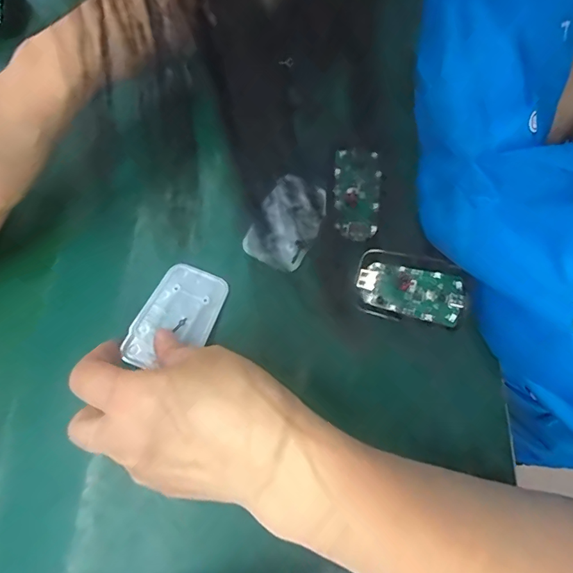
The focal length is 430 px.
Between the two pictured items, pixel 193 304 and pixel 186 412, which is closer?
pixel 186 412

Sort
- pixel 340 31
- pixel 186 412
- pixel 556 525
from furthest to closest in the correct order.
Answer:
pixel 340 31 → pixel 556 525 → pixel 186 412

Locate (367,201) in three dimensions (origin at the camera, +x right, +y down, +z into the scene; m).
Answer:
(0.056, -0.059, 0.285)

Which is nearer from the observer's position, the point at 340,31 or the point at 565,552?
the point at 565,552

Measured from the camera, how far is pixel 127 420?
0.640 ft

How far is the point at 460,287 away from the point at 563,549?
132 millimetres

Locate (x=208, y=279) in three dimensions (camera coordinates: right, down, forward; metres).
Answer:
(-0.052, -0.006, 0.290)

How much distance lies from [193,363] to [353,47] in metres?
0.255

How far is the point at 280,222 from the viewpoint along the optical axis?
29.7 cm

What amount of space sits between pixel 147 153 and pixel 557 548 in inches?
13.85

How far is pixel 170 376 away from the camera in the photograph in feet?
0.651

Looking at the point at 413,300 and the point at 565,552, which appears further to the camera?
the point at 413,300

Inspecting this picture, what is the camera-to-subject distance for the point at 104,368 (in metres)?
0.215

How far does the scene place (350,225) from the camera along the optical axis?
0.284 meters

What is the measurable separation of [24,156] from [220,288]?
13.6 centimetres

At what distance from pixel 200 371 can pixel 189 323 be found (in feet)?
0.266

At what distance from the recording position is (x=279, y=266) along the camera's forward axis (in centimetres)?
29.6

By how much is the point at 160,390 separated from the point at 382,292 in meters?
0.145

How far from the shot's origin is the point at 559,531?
20.6cm

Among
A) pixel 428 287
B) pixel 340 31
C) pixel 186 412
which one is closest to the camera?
pixel 186 412

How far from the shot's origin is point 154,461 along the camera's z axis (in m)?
0.197

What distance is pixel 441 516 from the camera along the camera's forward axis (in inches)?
8.87

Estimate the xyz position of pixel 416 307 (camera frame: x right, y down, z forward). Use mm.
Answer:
(81, 12, 265)
